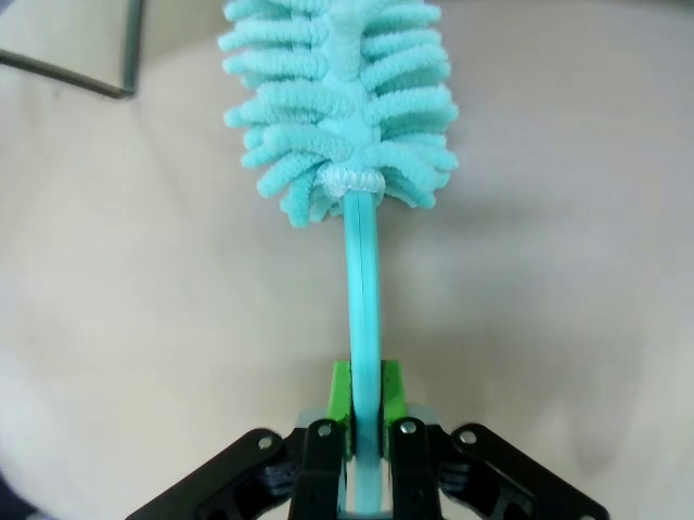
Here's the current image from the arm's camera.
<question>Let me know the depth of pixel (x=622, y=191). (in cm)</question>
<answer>15.3</answer>
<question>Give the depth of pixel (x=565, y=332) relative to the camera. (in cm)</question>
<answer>16.8</answer>
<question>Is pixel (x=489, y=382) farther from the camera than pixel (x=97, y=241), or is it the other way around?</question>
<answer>pixel (x=97, y=241)</answer>
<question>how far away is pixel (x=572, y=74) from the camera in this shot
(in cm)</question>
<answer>15.2</answer>
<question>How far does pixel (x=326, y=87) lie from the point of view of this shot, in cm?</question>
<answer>11.6</answer>
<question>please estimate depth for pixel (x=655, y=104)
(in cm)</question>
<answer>14.2</answer>
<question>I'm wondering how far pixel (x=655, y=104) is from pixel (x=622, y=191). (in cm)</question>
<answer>5.4</answer>
